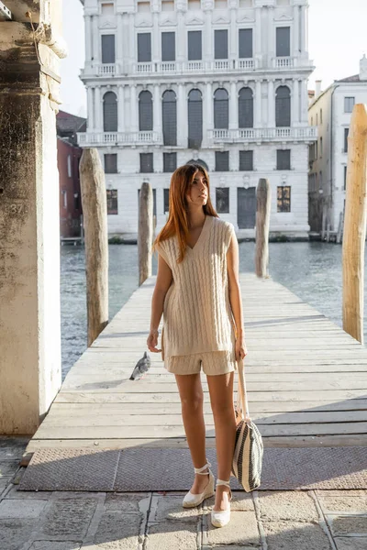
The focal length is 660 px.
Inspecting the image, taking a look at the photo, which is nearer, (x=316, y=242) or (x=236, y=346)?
(x=236, y=346)

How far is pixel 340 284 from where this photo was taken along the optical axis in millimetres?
16062

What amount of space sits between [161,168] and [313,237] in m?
10.4

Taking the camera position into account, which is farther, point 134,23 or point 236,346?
point 134,23

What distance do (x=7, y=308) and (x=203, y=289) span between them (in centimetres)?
148

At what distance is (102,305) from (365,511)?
196 inches

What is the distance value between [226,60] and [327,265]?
23377 millimetres

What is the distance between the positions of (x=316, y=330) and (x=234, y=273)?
434 centimetres

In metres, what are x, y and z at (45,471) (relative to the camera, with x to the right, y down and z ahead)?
(-0.66, 0.94, 3.18)

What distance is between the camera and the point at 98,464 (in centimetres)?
326

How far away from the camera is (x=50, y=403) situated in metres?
4.04

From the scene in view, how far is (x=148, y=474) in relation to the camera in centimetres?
316

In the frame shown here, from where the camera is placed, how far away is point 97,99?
4131 centimetres

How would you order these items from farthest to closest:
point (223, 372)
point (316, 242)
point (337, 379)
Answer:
point (316, 242)
point (337, 379)
point (223, 372)

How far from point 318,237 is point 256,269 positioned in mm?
28183

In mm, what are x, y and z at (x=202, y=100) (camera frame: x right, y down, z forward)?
(1170, -10875, 41281)

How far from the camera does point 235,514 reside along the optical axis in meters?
2.78

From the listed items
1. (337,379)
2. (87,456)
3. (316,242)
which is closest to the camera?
(87,456)

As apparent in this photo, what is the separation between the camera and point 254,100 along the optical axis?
40.8 m

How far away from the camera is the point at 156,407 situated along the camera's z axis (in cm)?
408

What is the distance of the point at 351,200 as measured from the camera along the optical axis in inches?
283

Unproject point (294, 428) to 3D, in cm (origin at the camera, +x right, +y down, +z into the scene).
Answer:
(61, 85, 369)

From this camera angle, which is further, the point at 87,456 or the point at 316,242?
the point at 316,242
